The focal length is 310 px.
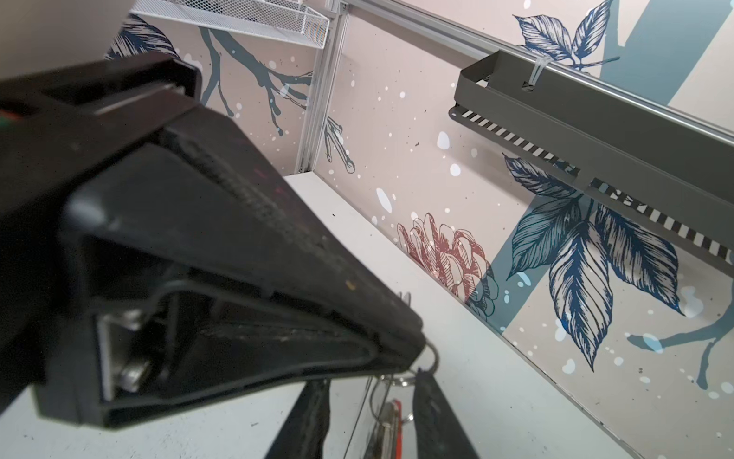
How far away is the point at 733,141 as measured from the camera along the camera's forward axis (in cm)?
34.2

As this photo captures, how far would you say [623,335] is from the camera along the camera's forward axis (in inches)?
20.20

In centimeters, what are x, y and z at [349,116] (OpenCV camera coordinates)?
(-4.4, -26.9, 77.5)

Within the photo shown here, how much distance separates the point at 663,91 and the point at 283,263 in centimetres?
57.1

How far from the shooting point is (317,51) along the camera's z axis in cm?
73.6

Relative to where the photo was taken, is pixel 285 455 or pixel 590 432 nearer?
pixel 285 455

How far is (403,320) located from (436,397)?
19 mm

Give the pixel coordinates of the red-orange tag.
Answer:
(394, 440)

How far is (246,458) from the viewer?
35.9 cm

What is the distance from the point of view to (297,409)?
80 mm

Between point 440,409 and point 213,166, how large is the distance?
0.245 ft

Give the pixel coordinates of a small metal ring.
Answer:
(435, 359)

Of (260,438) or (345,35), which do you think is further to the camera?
(345,35)

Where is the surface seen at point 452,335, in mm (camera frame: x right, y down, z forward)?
(155, 178, 578)

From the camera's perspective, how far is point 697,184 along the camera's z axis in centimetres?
37.5

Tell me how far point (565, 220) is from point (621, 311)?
0.157 meters

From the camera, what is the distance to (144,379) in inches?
3.01

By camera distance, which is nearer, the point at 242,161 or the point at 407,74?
the point at 242,161

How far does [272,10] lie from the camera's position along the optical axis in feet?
1.849
